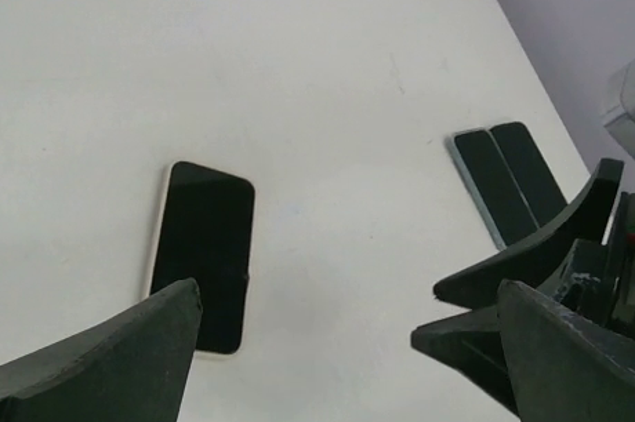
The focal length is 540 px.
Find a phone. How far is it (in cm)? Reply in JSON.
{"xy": [204, 221], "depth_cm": 41.8}
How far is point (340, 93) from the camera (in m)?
0.560
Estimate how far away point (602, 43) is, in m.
0.767
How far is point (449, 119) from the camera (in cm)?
64.2
